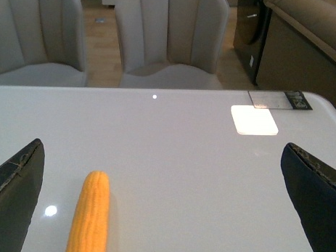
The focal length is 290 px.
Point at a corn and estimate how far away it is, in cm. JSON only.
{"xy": [89, 218], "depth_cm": 38.3}
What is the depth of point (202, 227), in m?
0.43
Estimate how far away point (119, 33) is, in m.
1.21
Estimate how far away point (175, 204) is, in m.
0.46
